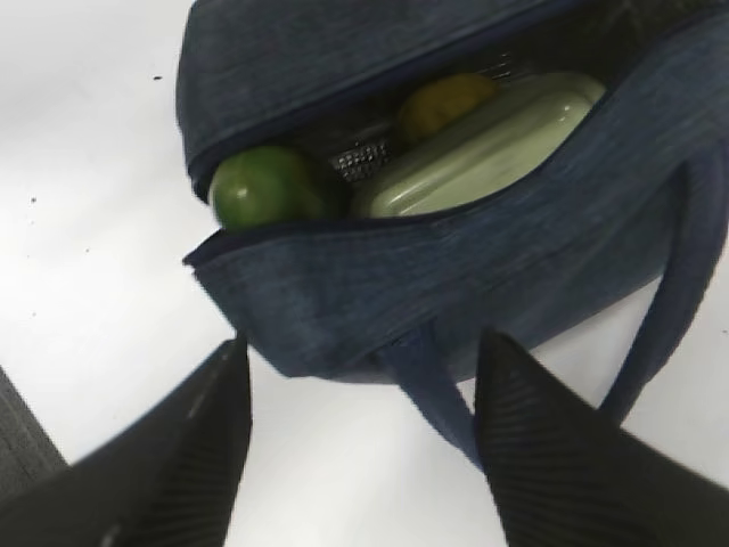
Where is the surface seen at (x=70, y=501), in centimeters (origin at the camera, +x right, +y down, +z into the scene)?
(-3.5, 2.9, 6.6)

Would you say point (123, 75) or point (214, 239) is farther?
point (123, 75)

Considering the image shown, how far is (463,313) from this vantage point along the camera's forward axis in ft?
0.56

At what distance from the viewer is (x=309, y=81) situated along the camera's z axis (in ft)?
0.64

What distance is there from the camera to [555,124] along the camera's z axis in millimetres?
263

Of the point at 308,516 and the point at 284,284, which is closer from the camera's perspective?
the point at 284,284

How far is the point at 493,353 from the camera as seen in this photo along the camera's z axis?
106 mm

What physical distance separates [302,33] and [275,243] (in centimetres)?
7.7

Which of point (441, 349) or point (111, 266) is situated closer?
point (441, 349)

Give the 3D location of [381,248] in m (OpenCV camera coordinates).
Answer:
(0.005, -0.001, 0.189)

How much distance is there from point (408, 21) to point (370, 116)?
6.58 inches

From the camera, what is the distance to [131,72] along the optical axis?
44.9cm

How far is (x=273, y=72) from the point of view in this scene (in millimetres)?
196

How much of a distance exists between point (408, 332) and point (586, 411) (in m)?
0.08

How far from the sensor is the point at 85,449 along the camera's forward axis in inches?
12.15

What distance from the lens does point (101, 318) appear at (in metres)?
0.35

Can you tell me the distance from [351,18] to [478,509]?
226 millimetres

